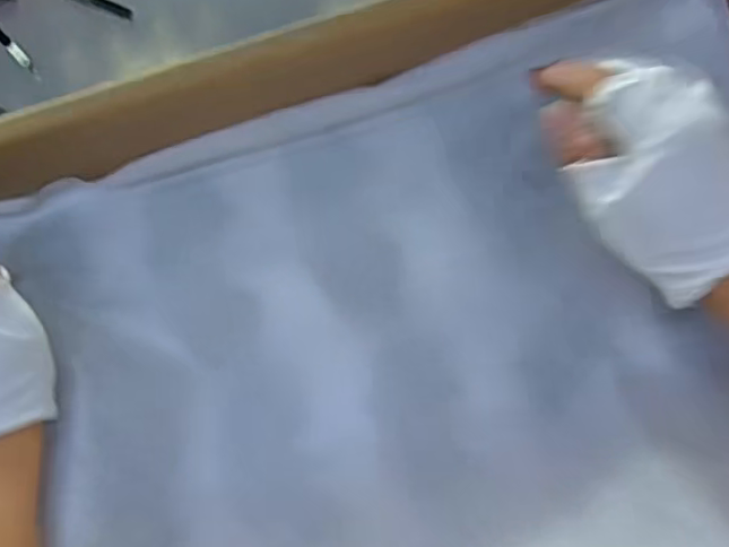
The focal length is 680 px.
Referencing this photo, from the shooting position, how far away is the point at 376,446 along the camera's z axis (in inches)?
16.70

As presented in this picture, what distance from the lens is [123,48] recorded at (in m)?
0.444

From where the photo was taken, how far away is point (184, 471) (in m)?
0.400

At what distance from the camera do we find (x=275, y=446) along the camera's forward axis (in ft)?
1.371

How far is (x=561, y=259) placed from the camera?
454mm

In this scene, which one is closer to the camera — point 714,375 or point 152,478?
point 152,478

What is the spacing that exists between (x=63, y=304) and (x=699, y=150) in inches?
14.16

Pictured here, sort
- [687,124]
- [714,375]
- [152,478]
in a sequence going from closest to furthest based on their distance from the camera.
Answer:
[687,124]
[152,478]
[714,375]

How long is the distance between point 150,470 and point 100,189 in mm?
189

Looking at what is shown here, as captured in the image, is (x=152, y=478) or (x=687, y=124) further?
(x=152, y=478)

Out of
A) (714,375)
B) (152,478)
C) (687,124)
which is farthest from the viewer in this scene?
(714,375)

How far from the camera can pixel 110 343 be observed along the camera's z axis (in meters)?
0.408

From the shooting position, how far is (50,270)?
421mm

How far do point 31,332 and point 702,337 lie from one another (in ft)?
1.274

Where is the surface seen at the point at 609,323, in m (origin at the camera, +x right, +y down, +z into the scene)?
(0.146, 0.031, 0.451)

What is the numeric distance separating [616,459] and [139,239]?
1.034 feet

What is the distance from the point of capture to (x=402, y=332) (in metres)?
0.444

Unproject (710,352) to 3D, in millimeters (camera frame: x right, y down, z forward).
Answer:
(196, 46, 436)

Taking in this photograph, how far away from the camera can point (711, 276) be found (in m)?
0.356

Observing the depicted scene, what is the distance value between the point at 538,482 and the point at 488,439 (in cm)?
3.5

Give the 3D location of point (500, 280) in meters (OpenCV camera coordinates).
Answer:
(0.081, 0.005, 0.450)

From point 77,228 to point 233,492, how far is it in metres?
0.200

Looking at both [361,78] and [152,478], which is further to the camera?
[361,78]
